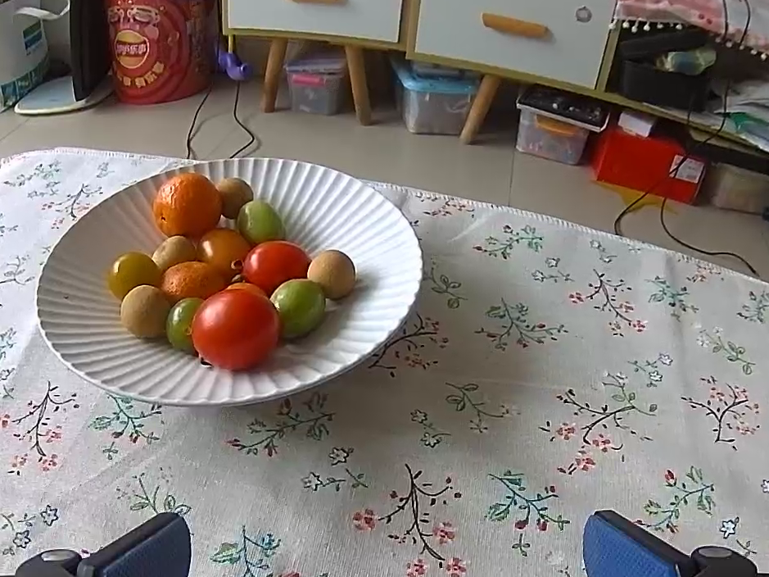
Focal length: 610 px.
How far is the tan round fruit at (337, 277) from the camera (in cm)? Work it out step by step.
Physical size ≈ 2.6 cm
Edge pixels: (316, 255), (350, 290)
Apparent size = √((350 − 316)² + (290 − 255)²) = 49 px
Distance = focal length × physical size / apparent size = 610 × 2.6 / 49 = 32.4 cm
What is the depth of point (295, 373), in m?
0.268
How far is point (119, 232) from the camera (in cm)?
33.9
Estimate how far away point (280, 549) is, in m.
0.247
